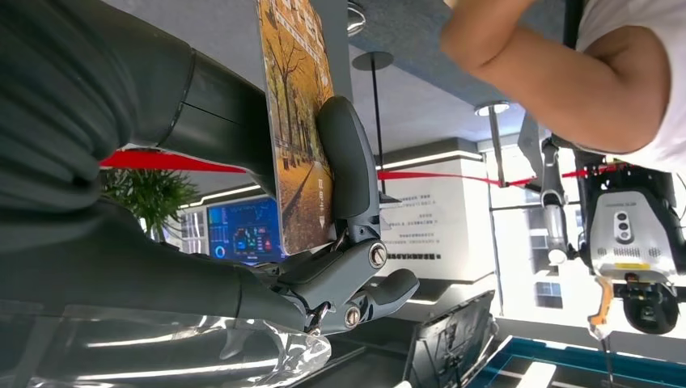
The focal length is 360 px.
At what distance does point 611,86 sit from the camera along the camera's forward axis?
1.760 ft

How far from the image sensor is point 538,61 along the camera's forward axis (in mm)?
535

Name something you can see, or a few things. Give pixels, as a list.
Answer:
- card [295, 130]

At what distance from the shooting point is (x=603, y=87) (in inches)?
21.10
